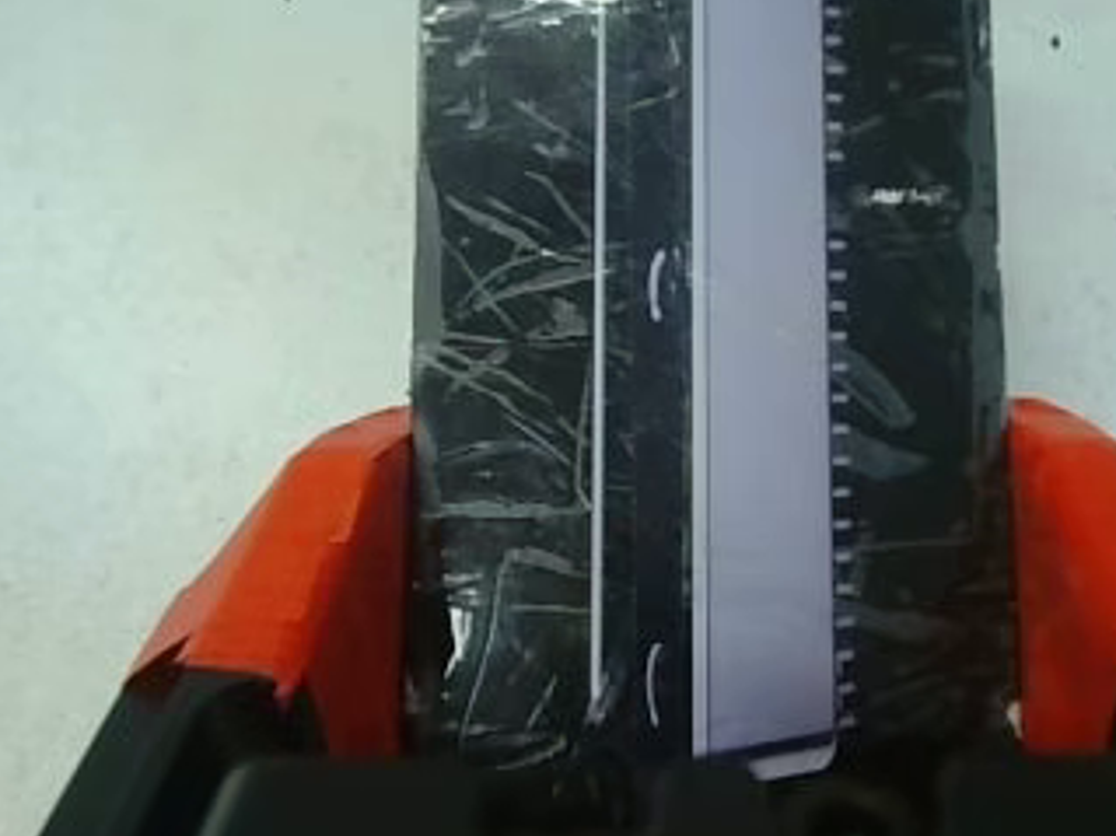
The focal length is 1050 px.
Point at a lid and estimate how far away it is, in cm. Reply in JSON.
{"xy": [697, 316], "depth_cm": 10.8}
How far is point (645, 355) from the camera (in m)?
0.107
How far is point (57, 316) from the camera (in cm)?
13.0
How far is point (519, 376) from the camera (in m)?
0.107
